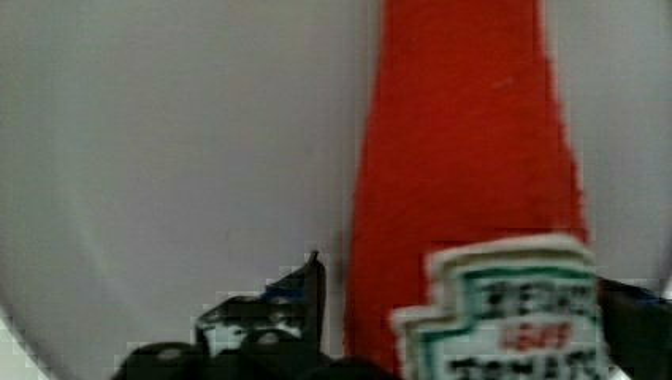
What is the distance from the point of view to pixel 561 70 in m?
0.17

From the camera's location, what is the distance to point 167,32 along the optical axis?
0.15 meters

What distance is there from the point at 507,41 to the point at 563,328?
3.26 inches

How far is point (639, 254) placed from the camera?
17.0 cm

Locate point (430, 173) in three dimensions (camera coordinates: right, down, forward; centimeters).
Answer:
(2.6, -0.3, 14.4)

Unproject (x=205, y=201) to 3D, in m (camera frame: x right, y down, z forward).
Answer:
(-0.047, 0.006, 0.166)

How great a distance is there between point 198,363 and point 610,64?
0.16 m

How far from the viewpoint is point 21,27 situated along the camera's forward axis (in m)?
0.15

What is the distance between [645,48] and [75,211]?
198 millimetres

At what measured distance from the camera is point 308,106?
0.537 feet

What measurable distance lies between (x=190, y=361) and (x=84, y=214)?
0.299 feet

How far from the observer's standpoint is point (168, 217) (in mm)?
166

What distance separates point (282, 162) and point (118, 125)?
2.13 inches

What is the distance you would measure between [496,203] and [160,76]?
0.11 m

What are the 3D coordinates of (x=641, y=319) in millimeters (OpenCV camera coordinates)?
(75, 34, 123)

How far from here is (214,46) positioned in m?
0.16

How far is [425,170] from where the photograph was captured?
5.68 inches

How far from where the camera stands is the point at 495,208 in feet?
0.45
